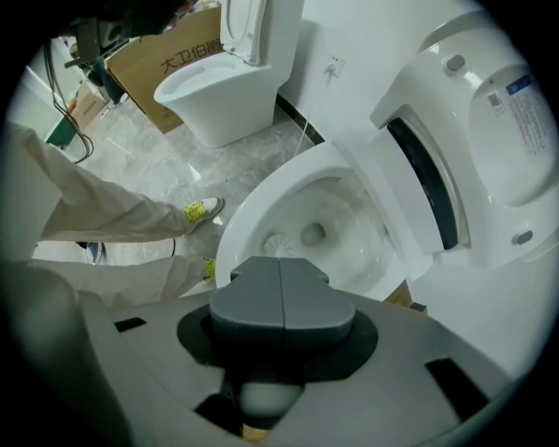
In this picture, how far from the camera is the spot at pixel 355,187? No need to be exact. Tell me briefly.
Somewhere near 13 inches.
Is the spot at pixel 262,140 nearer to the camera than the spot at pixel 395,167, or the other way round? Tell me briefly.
Closer: the spot at pixel 395,167
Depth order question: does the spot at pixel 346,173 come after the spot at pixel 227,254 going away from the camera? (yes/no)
yes
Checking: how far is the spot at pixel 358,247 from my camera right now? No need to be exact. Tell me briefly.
It's about 15 inches away.
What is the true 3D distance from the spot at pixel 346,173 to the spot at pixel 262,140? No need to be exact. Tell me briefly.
About 25 inches, straight-line.
